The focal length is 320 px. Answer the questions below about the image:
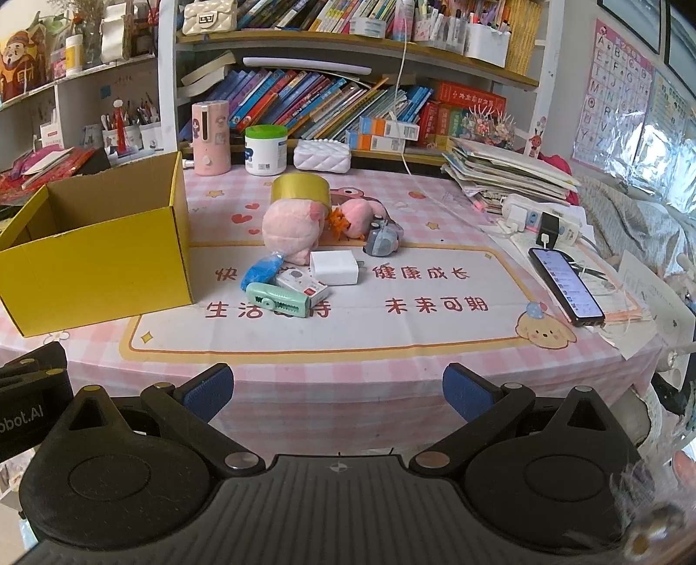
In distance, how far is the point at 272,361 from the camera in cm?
28.6

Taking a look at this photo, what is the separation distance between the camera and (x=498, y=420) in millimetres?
68

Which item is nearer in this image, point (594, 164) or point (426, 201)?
point (426, 201)

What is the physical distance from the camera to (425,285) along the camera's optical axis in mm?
397

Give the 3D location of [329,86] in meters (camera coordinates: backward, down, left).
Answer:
(-0.681, -0.495, 0.017)

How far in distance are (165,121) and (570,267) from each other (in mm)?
879

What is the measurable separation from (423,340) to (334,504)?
11.53 inches

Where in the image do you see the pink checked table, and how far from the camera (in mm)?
[348, 391], 280 mm

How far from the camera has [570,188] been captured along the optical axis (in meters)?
0.557

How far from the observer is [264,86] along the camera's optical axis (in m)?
0.667

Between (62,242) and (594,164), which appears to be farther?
(594,164)

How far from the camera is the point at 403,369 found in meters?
0.292

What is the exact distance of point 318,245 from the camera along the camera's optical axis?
1.458 feet

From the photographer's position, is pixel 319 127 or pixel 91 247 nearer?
pixel 91 247

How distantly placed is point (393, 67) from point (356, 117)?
0.196 m

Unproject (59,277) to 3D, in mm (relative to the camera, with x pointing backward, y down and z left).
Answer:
(-235, -12, 277)

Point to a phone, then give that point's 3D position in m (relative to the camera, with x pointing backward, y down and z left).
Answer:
(565, 285), at (-0.393, -0.005, -0.338)

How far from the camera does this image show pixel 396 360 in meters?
0.300

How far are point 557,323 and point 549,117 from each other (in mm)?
1032
